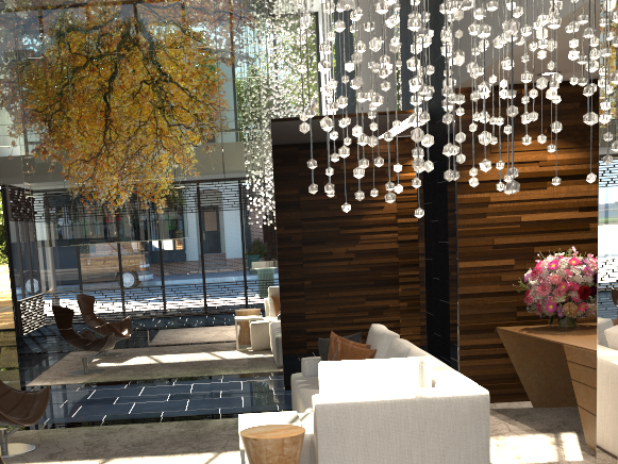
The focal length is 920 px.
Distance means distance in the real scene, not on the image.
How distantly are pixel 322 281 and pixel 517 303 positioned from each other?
4.50 metres

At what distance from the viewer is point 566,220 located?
8493mm

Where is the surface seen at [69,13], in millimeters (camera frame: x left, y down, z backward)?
(2168, -1943, -8574)

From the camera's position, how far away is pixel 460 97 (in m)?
4.06

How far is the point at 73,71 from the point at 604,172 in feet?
17.0

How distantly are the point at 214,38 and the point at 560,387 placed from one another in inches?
172

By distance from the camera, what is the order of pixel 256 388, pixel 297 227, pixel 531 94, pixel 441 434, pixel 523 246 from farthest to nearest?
pixel 297 227
pixel 256 388
pixel 523 246
pixel 441 434
pixel 531 94

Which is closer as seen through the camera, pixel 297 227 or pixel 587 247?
pixel 587 247

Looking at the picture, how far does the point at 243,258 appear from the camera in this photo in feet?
31.6

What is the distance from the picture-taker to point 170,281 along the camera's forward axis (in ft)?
31.4

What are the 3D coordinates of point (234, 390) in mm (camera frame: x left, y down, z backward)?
(785, 1669, -9614)

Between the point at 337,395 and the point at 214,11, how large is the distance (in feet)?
14.6

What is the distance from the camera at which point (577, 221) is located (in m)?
8.50

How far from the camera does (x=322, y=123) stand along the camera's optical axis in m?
3.34

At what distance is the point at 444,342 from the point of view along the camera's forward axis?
898 cm

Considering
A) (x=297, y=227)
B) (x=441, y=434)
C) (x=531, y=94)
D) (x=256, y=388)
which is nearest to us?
(x=531, y=94)

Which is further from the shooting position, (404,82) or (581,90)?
(404,82)

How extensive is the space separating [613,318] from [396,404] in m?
1.27

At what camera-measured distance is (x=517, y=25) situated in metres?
3.04

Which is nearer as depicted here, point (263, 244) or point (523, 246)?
point (523, 246)

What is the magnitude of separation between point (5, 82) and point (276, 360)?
3.80 meters

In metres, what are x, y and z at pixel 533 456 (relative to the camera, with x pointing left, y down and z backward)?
(-1.59, 1.58, -6.47)

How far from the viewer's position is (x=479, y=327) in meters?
8.40
